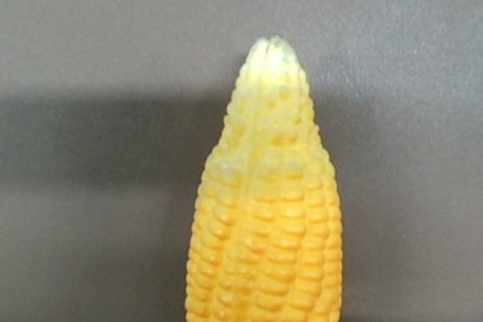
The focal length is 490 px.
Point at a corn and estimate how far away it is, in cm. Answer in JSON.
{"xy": [263, 269], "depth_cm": 12.4}
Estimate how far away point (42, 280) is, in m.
0.156
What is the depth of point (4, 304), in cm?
15.7
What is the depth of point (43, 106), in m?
0.148
